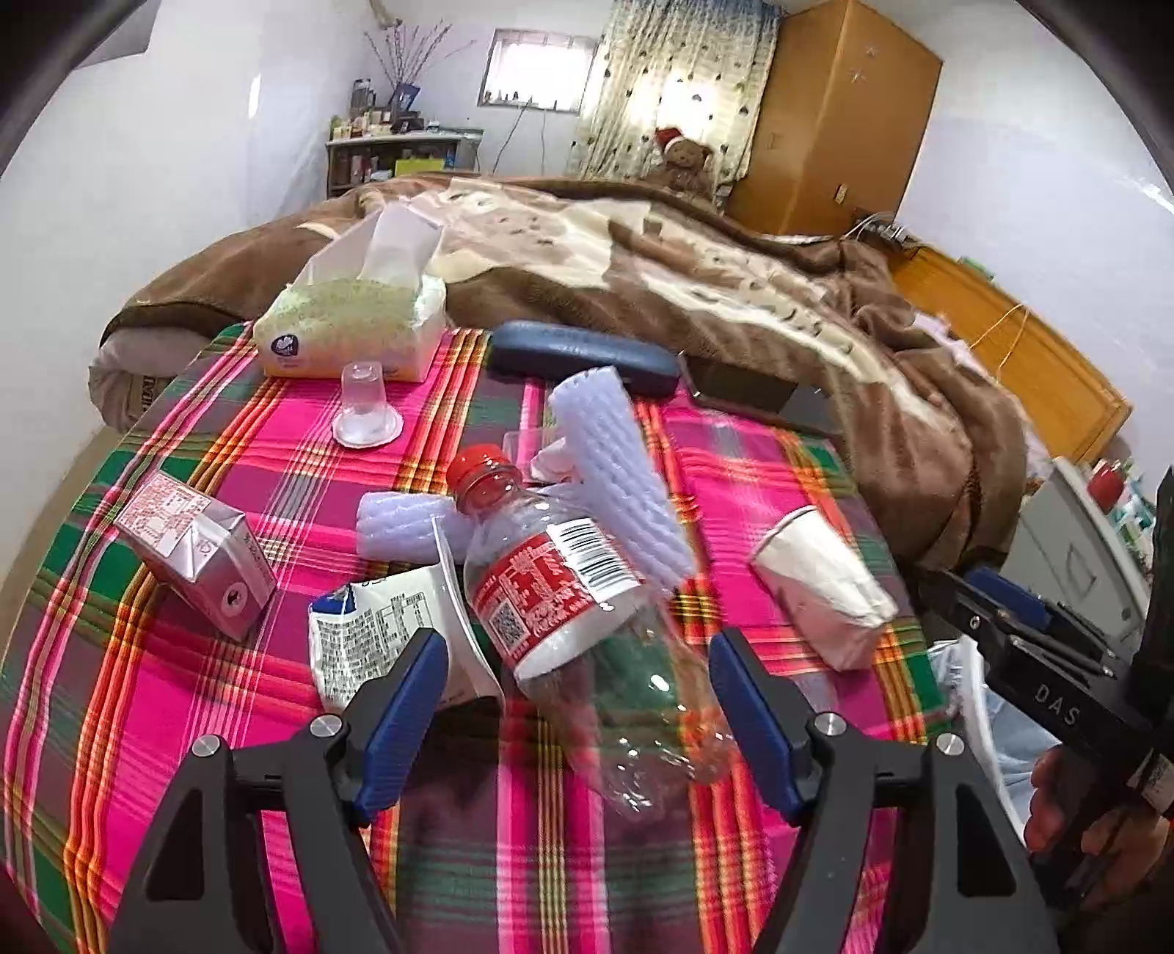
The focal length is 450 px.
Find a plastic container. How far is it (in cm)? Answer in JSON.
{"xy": [588, 641], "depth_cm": 13.5}
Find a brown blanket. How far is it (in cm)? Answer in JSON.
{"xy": [629, 260], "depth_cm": 81.6}
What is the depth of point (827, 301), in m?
1.04
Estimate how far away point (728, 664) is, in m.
0.10
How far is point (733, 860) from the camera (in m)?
0.13
